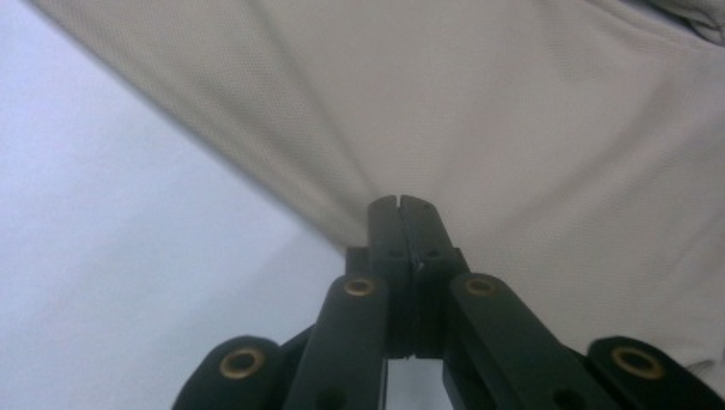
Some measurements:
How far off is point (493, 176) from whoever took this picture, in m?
0.11 metres
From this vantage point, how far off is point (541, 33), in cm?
15 centimetres
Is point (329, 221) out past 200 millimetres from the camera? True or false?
false
